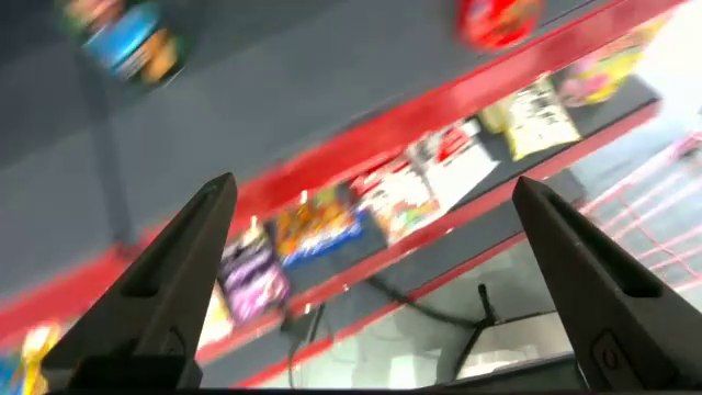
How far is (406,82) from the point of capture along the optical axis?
12.24 inches

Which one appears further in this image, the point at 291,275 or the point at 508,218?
the point at 508,218

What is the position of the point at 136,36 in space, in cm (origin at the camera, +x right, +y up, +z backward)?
(-18.7, 14.7, -30.8)

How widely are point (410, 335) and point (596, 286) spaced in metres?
1.067

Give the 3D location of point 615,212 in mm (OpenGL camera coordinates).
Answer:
(837, -19, -1123)

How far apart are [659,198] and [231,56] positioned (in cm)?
134.4

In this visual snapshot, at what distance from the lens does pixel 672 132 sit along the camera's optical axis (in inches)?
46.45

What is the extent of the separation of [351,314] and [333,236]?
0.448 metres

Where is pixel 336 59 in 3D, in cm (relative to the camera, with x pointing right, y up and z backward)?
(-1.4, 13.7, -33.4)

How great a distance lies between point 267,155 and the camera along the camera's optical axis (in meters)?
0.303

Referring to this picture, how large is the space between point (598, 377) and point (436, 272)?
99.0cm

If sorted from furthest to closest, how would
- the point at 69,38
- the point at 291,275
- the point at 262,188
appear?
the point at 291,275
the point at 69,38
the point at 262,188

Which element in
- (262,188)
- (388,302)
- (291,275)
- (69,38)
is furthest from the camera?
(388,302)

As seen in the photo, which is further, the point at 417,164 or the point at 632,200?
the point at 632,200

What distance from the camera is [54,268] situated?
295 mm

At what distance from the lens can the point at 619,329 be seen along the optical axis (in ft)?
0.255

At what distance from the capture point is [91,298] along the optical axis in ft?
1.049

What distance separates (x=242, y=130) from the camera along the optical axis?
31.9 centimetres

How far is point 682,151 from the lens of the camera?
1139 mm

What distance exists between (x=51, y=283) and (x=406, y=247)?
539mm

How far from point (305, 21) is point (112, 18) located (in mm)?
169

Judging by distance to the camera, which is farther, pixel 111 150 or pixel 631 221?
pixel 631 221

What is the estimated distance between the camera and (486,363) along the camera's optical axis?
98.2 centimetres
